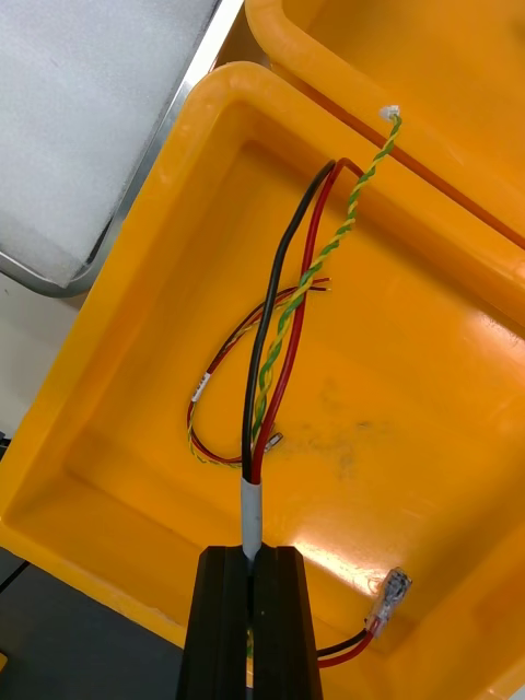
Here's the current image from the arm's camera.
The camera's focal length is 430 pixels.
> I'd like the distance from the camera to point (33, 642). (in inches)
54.0 inches
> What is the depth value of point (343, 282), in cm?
26.6 centimeters
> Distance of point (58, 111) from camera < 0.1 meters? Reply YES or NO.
NO
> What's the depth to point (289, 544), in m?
0.325 meters
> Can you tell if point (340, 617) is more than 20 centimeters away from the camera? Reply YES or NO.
YES
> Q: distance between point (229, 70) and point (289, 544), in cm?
30.4 centimeters
